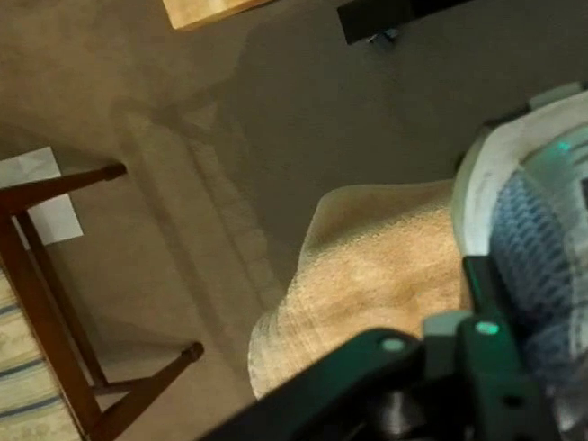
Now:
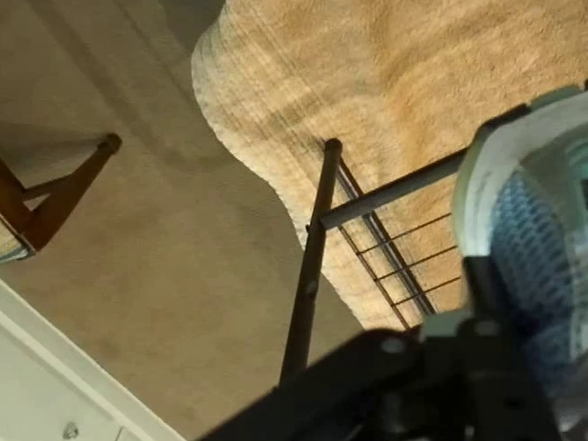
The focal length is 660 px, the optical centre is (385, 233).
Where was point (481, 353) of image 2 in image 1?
on the gripper
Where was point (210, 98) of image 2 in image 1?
[259, 371]
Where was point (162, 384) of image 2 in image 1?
out of view
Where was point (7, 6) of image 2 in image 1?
[138, 224]
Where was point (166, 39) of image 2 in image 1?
[262, 267]
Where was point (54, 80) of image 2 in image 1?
[160, 288]
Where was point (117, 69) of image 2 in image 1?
[215, 287]
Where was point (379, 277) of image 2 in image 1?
out of view
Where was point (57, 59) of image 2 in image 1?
[166, 272]
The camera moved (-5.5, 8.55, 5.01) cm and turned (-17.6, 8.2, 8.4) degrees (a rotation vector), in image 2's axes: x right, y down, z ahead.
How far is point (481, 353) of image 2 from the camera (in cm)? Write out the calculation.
In image 1: it moves with the camera, so can't triangulate
Depth by eye ≈ 11.8 cm
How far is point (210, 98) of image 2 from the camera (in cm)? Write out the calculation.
In image 1: (259, 371)
Lens distortion: small
Without the rotation = (259, 371) rotated by (17.6, -8.2, -8.4) degrees = (168, 192)
Disparity in y = 192 − 98 = 94 px
Pixels from centre = 192 − 233 = -41 px
Depth = (focal length × move down − pixels from centre × move ahead) / disparity = (660 × 8.55 − (-41) × 5.01) / 94 = (5643 − (-205.41)) / 94 = 5848.41 / 94 = 62.2 cm
